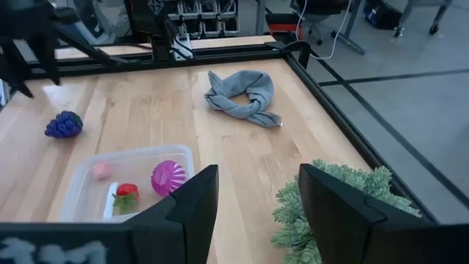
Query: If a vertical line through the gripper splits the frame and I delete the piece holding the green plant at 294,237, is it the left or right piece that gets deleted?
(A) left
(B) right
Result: B
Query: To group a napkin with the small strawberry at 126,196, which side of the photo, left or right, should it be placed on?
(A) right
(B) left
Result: B
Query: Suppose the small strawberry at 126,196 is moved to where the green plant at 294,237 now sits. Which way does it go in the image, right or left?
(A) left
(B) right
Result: B
